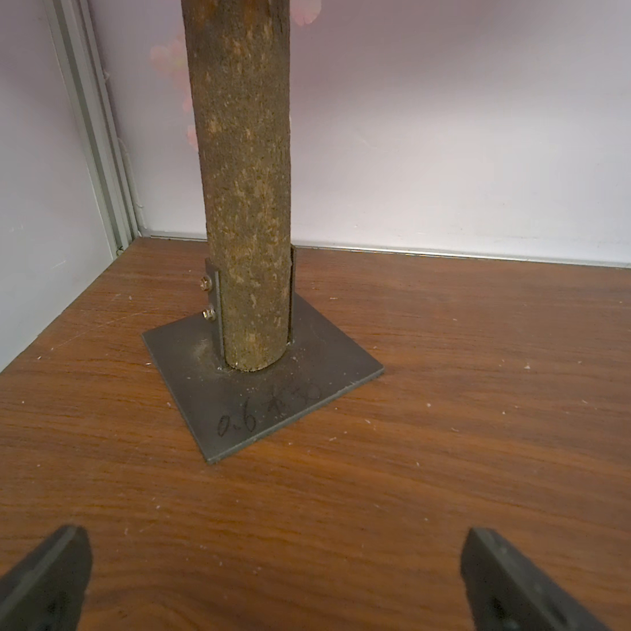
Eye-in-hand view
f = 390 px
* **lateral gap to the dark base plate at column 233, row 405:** Left: 1 inch.
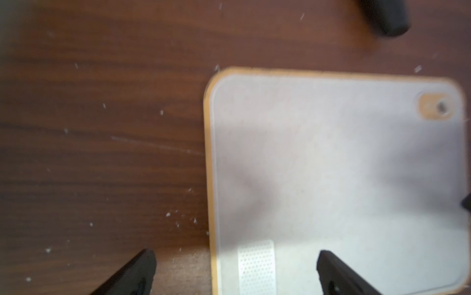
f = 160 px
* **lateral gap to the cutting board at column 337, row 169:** Right: 3 inches.
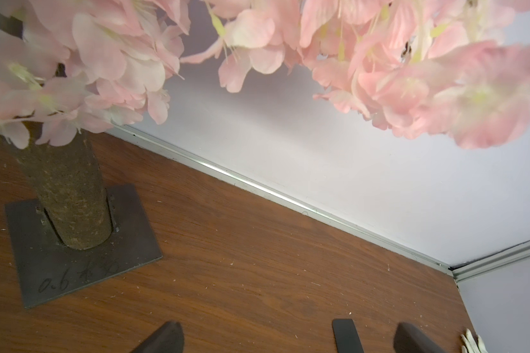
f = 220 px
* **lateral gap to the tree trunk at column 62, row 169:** Left: 8 inches.
